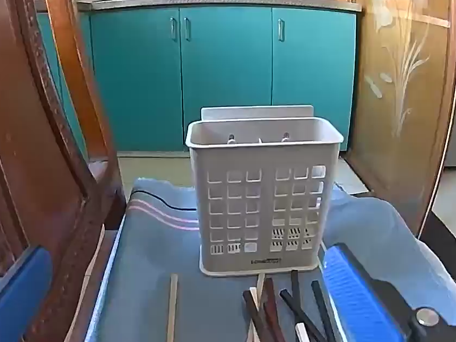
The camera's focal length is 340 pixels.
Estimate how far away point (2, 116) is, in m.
0.206
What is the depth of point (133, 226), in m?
0.396
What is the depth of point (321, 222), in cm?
32.3
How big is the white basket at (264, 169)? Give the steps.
Physical size ≈ 18.3 cm
Opposite edges: (262, 107), (270, 272)
Size in the image = sqrt((270 - 262)^2 + (272 - 107)^2) = 165 px
